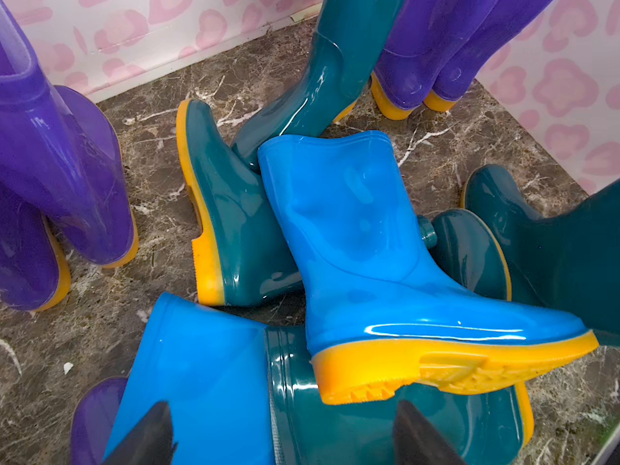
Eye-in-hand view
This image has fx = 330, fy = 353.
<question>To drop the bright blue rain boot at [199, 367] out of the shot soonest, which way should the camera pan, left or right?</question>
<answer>right</answer>
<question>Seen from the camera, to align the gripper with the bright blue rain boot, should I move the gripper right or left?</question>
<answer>left</answer>
